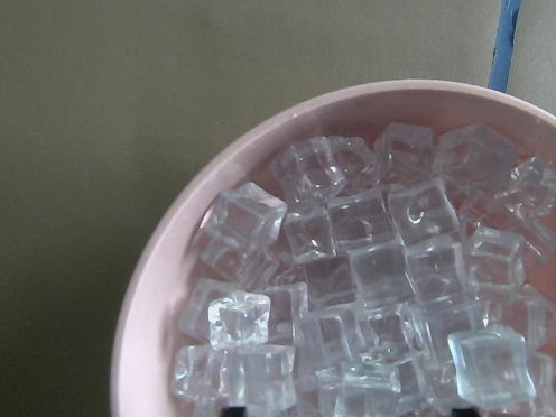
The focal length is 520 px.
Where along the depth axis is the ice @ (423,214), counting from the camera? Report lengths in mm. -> It's roughly 215 millimetres from the lens.
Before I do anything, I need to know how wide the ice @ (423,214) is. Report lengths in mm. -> It's about 25 millimetres across.
